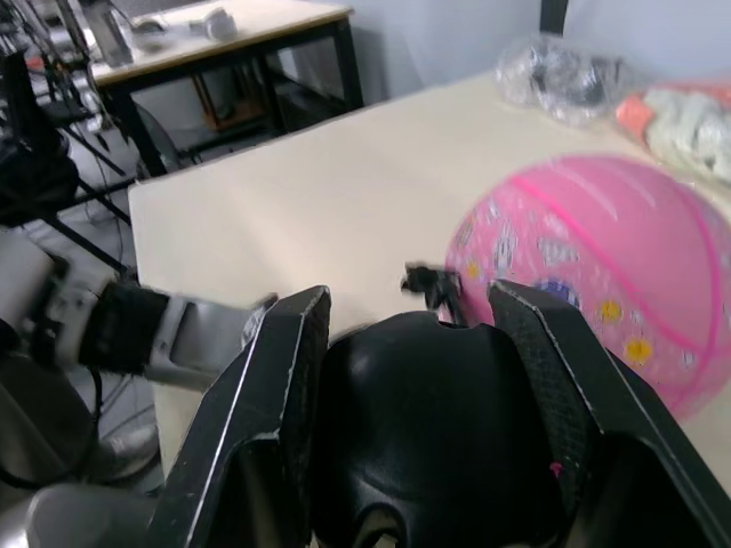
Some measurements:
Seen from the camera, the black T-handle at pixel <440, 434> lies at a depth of 2.7 in.
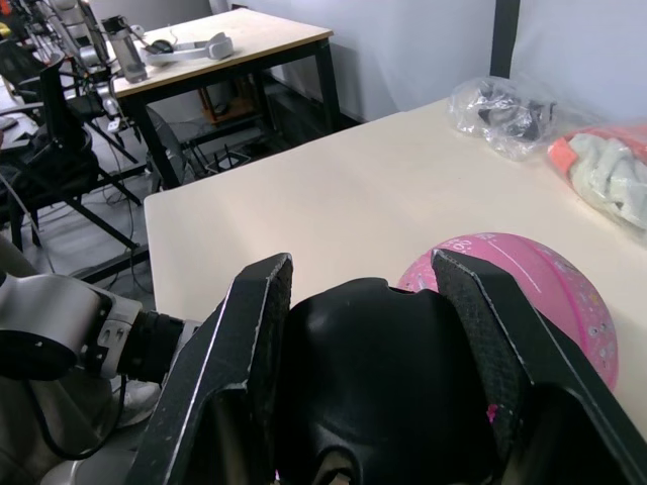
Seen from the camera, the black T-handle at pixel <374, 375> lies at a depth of 2.7 in.
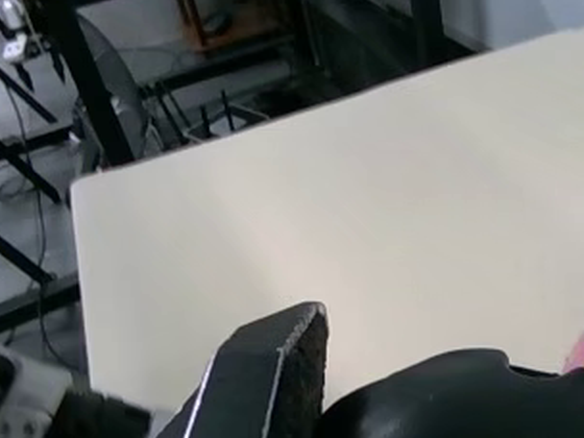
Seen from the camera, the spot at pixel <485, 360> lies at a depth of 3.4 in.
